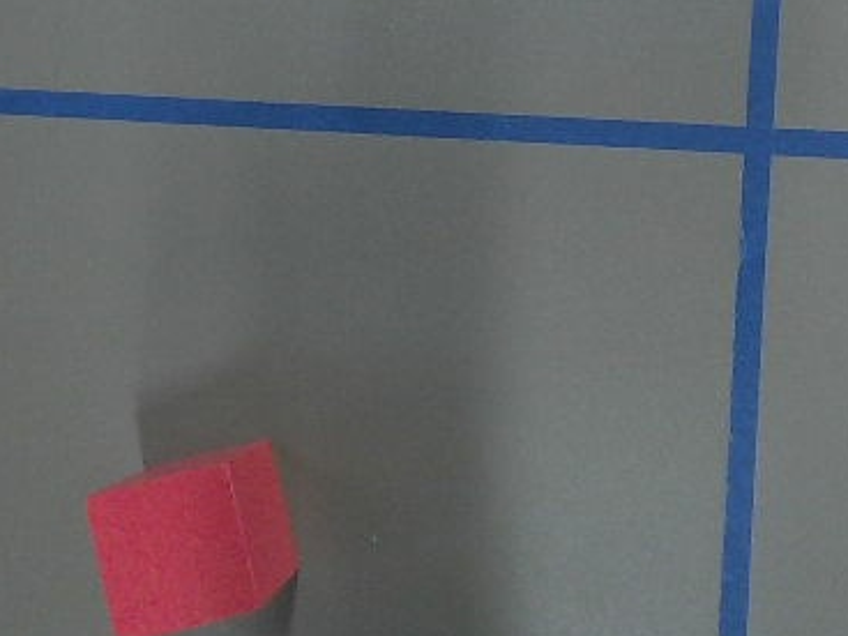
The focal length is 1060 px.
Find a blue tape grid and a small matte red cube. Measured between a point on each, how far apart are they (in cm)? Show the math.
Blue tape grid: pixel (761, 139), depth ≈ 39.5 cm
Small matte red cube: pixel (194, 535), depth ≈ 34.8 cm
Difference in the image plane ≈ 23.8 cm
Depth difference = 39.5 - 34.8 = 4.7 cm
Straight-line distance = √(difference in the image plane² + depth difference²) = √(23.8² + 4.7²) = 24.3 cm
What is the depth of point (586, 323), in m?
0.397
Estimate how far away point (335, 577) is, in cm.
39.9
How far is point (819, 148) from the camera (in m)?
0.394
